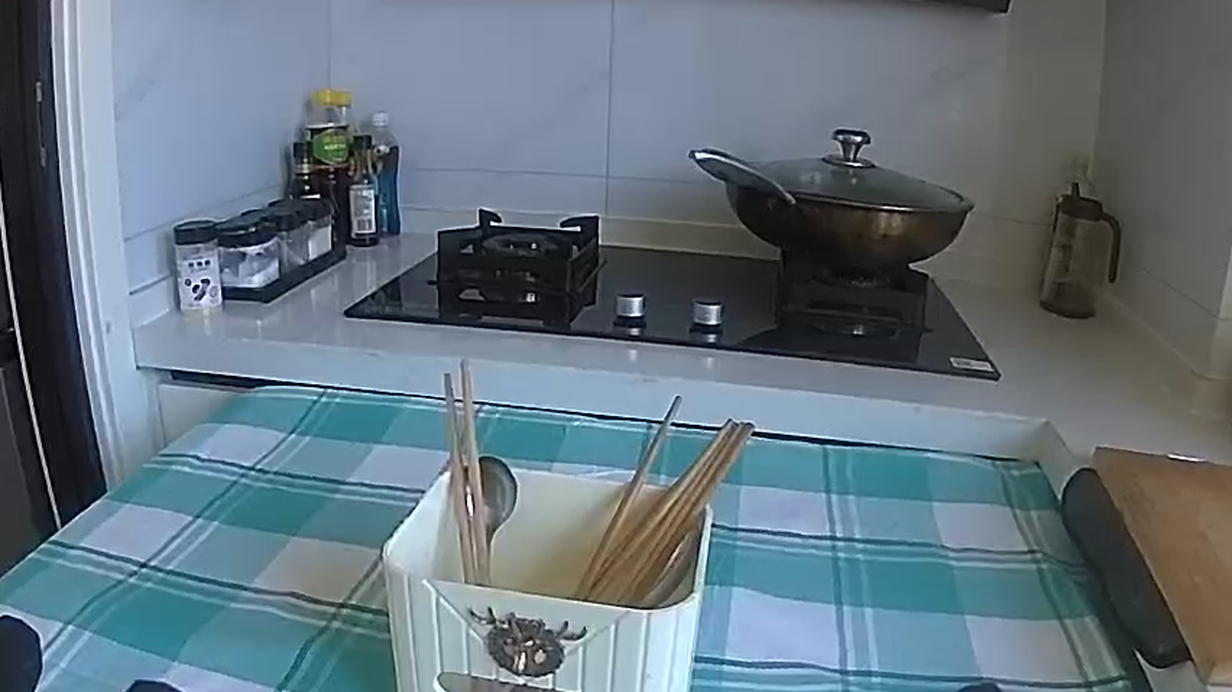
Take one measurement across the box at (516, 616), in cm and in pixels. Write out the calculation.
Actual size: about 15.3 cm
Opposite edges: (388, 598), (693, 642)
Size in the image = sqrt((693 - 388)^2 + (642 - 598)^2) = 308 px
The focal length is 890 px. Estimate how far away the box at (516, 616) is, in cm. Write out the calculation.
Distance from the camera = focal length * actual size / size in the image = 890 * 15.3 / 308 = 44.2 cm
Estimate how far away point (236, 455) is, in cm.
80.7
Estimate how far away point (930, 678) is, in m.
0.54
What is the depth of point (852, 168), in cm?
102.3
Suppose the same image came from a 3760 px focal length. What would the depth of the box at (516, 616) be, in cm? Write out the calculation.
Distance from the camera = focal length * actual size / size in the image = 3760 * 15.3 / 308 = 186.8 cm
